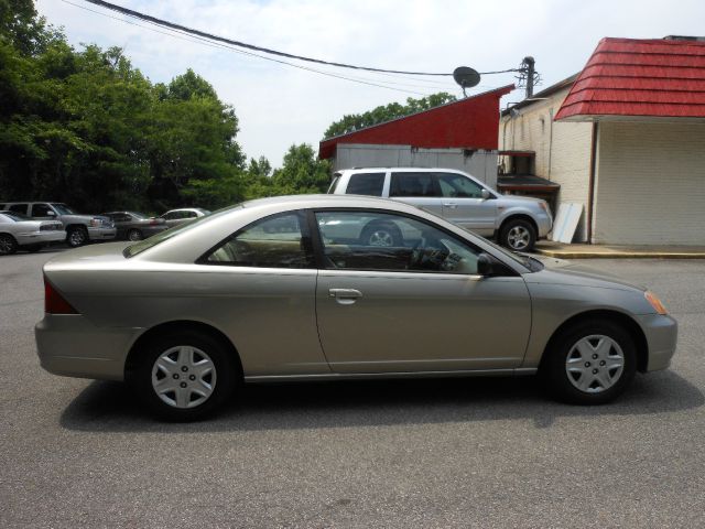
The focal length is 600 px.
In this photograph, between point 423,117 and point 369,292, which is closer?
point 369,292

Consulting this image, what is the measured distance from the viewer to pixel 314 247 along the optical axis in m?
4.18

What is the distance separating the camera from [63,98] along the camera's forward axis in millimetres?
24781

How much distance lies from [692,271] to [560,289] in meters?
8.58

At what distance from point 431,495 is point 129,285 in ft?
7.55

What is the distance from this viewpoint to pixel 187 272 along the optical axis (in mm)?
4000

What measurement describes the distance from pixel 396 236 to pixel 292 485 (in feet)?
6.51

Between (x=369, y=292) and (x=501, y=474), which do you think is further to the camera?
(x=369, y=292)

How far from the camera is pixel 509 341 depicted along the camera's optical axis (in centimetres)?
425

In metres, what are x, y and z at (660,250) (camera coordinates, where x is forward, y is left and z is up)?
(13.91, -7.10, 0.32)

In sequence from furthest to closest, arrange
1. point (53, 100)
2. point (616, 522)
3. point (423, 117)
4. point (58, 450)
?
point (53, 100)
point (423, 117)
point (58, 450)
point (616, 522)

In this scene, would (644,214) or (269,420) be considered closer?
(269,420)

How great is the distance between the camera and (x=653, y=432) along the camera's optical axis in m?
3.92

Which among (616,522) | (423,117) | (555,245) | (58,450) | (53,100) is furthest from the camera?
(53,100)

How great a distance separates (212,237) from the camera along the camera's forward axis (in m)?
4.15

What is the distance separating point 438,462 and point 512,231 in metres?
10.1

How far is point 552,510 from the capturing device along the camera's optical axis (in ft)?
9.77

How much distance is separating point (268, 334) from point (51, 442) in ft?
4.91

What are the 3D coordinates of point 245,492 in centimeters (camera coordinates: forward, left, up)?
(317, 56, -120)

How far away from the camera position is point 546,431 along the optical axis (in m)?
3.93

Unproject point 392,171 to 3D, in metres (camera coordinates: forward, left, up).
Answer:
(12.27, -0.82, 1.89)

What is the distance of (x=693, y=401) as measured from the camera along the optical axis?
4.48 meters

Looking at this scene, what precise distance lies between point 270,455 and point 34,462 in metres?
1.36
